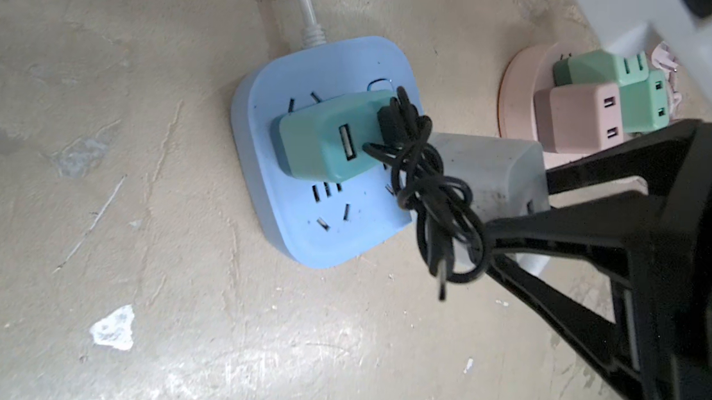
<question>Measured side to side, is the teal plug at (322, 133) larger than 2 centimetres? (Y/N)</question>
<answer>Y</answer>
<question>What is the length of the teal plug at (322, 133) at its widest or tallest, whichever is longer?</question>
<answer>roughly 4.4 centimetres</answer>
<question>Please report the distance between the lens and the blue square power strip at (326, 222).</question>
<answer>roughly 21.1 centimetres</answer>
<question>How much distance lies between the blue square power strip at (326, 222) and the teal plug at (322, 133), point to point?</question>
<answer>roughly 5.6 centimetres</answer>
